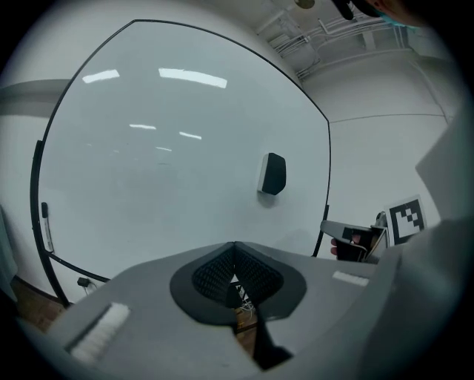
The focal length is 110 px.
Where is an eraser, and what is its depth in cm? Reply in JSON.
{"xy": [273, 174], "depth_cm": 30.3}
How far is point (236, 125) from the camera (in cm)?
27.2
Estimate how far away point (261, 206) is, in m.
0.318
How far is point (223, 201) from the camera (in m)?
0.266
